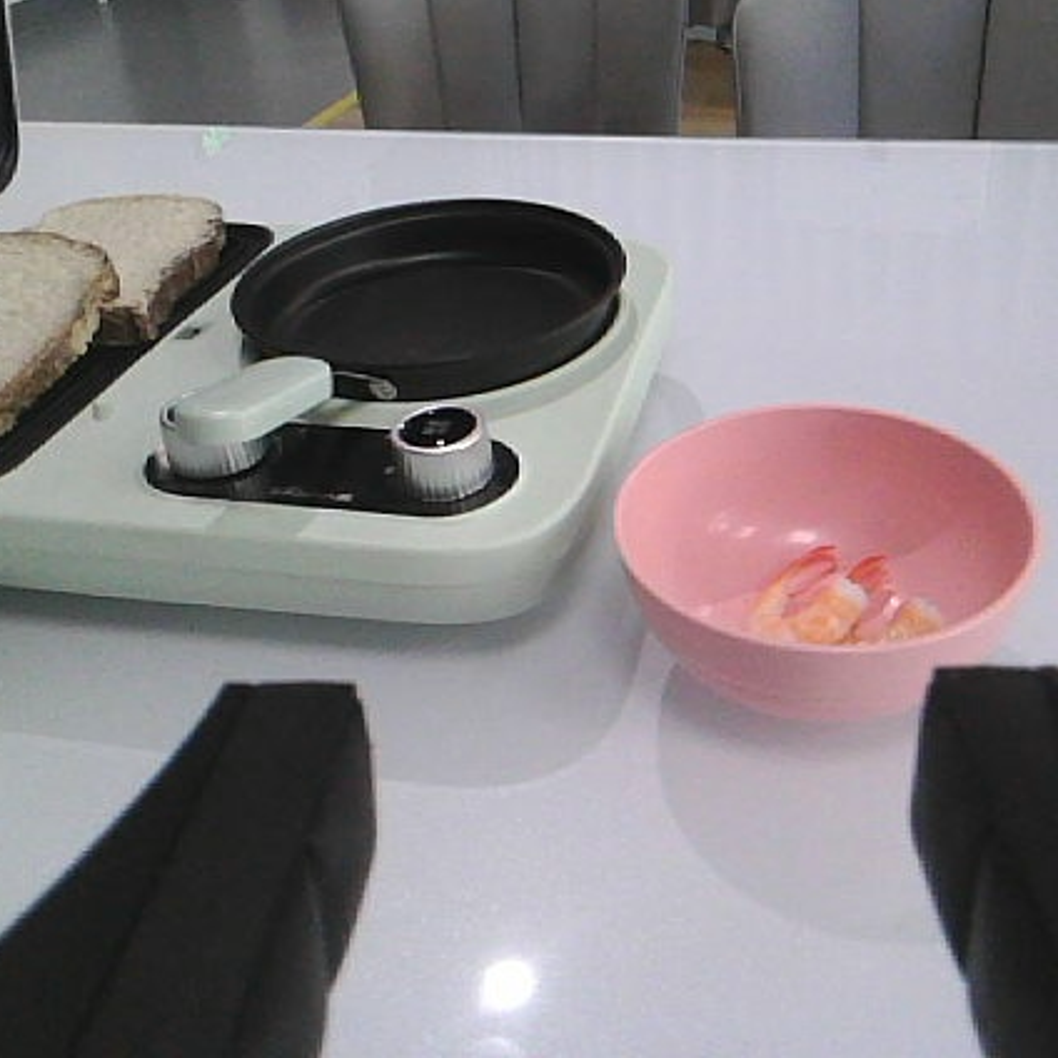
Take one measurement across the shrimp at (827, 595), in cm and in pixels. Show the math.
Actual span ≈ 3.9 cm
Edges: (764, 590), (871, 599)
Span in pixels = sqrt((871 - 764)^2 + (599 - 590)^2) = 107 px
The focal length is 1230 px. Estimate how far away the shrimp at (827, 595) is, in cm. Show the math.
Depth = focal length * actual span / span in pixels = 1230 * 3.9 / 107 = 44.8 cm
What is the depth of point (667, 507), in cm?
41.8
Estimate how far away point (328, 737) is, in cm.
9.7
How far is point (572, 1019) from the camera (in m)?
0.312
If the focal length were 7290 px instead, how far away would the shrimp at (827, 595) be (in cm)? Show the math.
Depth = focal length * actual span / span in pixels = 7290 * 3.9 / 107 = 265.7 cm
